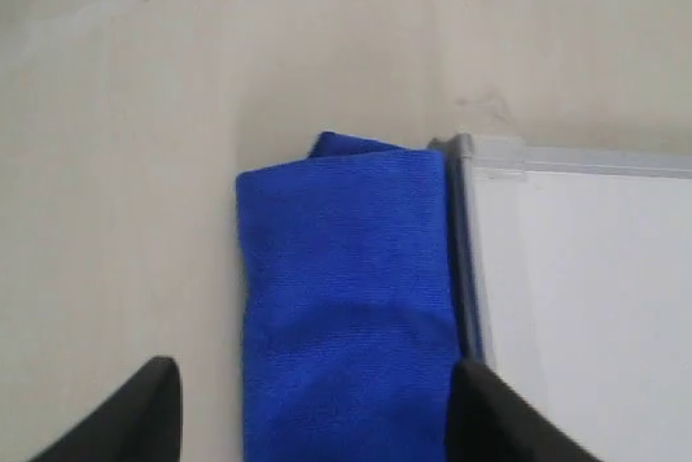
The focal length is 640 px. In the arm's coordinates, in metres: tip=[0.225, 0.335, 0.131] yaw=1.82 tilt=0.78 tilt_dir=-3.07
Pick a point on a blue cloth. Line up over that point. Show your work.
Blue cloth: pixel (341, 245)
Spot straight below the gripper: (258, 449)
Gap right in the picture ≈ 0.027 m
Gap up in the picture ≈ 0.074 m
Picture right, in the arm's axes = (cos(yaw), sin(yaw)) = (cos(1.82), sin(1.82)) = (-0.247, 0.969)
Picture up, in the arm's axes = (-sin(yaw), cos(yaw)) = (-0.969, -0.247)
Move = gap right × picture right + gap up × picture up = 0.027 × (-0.247, 0.969) + 0.074 × (-0.969, -0.247) = (-0.078, 0.008) m
New position = tip + move = (0.225, 0.335) + (-0.078, 0.008) = (0.147, 0.343) m
Distance to move = √((-0.078)² + 0.008²) = 0.078 m
Lined up already (within 0.02 m)? 0.078 ≥ 0.02, so no
